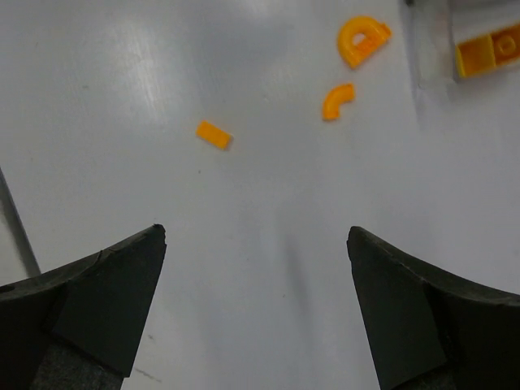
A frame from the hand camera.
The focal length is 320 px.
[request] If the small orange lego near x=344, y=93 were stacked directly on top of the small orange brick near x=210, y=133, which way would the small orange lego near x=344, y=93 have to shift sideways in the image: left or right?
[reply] left
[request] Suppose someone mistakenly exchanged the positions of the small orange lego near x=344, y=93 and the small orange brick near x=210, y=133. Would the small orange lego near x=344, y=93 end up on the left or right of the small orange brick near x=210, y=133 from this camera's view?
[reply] left
